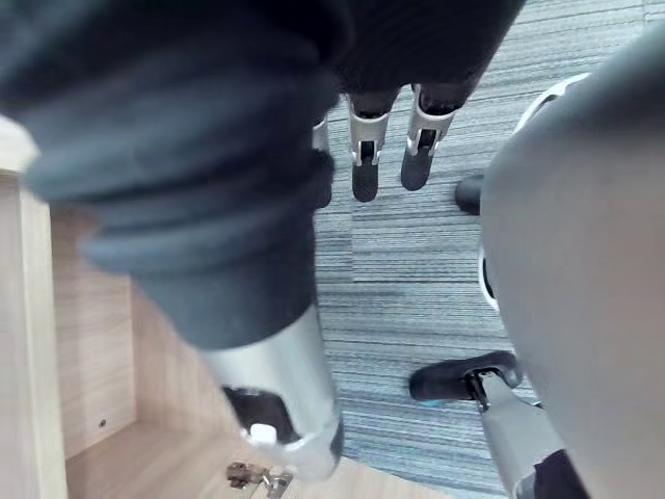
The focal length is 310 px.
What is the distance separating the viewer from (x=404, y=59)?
75 millimetres

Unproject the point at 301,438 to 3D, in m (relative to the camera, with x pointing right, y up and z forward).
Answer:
(-0.007, -0.055, 0.098)

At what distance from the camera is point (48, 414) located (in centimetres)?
22.4

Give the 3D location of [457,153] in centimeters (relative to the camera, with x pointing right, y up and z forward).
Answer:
(23.2, 18.7, 54.3)

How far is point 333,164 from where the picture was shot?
65 millimetres

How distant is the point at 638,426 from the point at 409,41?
0.475 feet

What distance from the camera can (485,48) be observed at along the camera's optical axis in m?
0.079

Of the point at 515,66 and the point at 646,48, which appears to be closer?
the point at 646,48

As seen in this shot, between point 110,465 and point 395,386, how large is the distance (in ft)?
1.668

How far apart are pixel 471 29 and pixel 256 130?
5.9cm

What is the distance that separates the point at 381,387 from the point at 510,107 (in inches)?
21.19

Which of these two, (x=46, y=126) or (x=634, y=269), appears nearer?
(x=46, y=126)

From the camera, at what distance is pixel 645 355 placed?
101 millimetres

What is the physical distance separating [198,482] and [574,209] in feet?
1.919

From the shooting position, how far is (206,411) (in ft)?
2.071

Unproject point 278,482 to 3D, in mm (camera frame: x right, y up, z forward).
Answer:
(-68, -342, 485)

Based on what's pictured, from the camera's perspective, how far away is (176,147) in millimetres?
43

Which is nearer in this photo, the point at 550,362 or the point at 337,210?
the point at 550,362

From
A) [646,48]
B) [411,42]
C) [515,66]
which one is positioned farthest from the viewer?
[515,66]

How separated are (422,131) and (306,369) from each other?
14.2 cm

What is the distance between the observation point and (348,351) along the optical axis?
0.621 metres

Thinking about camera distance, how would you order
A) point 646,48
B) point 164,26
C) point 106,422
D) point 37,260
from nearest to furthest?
point 164,26 → point 646,48 → point 37,260 → point 106,422

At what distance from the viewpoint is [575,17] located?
0.479 metres
